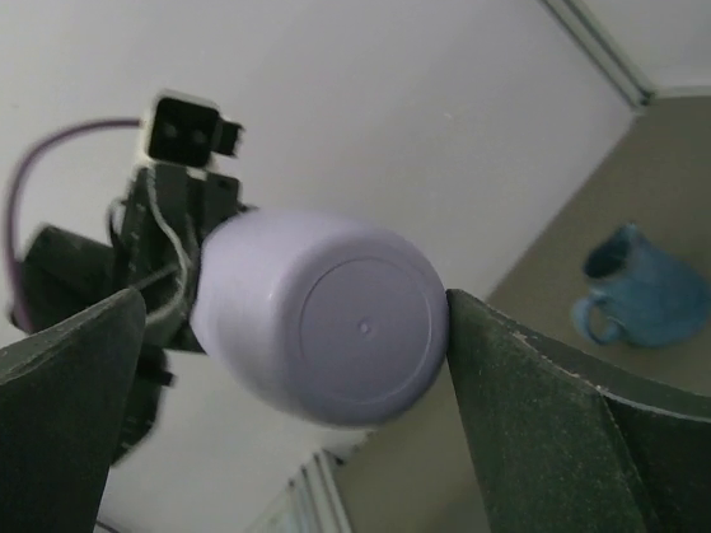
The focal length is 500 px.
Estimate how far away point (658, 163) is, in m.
0.61
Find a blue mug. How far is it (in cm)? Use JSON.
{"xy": [653, 300], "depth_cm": 44.5}
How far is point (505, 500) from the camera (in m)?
0.10
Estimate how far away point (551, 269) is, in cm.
64.2
